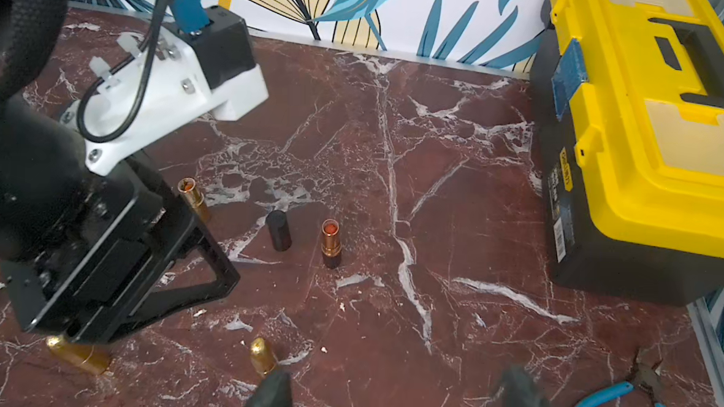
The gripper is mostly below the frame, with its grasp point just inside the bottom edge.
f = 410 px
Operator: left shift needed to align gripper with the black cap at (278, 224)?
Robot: Yes.
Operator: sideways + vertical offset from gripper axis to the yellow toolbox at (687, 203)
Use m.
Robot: Right: 0.216 meters, down: 0.080 meters.
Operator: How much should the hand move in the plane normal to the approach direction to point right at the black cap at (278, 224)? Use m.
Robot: Left: 0.115 meters, down: 0.152 meters.
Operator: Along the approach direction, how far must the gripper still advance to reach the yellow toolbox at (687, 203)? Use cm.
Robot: 19.8 centimeters.
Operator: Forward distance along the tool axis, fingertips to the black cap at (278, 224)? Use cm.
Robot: 27.2 centimeters.
